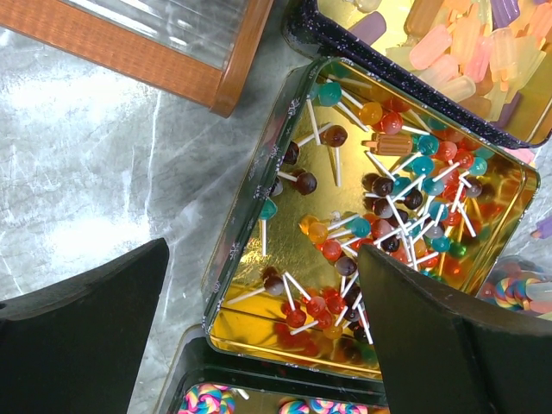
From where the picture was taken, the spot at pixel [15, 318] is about 6 centimeters away.
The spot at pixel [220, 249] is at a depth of 22 centimeters.
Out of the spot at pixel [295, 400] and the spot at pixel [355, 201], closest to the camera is the spot at pixel [355, 201].
